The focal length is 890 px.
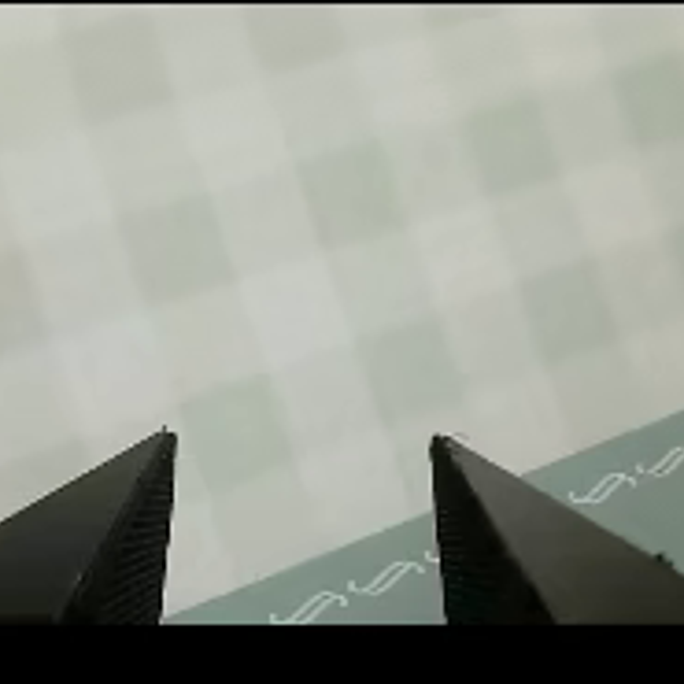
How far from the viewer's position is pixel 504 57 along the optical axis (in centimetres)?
39.5

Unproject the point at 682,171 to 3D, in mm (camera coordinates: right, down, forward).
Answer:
(155, -78, 409)

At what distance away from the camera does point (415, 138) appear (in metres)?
0.382

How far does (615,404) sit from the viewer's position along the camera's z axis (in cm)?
39.1

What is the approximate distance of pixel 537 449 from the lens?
38.1cm

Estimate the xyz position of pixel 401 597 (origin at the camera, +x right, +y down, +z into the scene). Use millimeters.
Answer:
(24, 103, 362)

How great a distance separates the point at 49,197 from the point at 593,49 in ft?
0.816

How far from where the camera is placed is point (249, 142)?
366mm

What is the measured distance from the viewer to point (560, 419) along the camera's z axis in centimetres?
38.5

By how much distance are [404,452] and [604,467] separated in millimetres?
89

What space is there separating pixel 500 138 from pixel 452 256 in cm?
5.8

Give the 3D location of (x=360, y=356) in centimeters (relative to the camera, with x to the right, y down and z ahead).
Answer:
(0.8, 0.6, 36.8)

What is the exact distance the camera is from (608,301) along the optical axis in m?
0.395

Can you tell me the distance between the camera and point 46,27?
1.155 ft

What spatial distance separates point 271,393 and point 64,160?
4.90 inches

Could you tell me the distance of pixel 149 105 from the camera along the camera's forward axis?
35.8cm

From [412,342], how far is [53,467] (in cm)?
15.2

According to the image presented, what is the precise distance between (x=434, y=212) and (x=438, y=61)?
0.223 ft
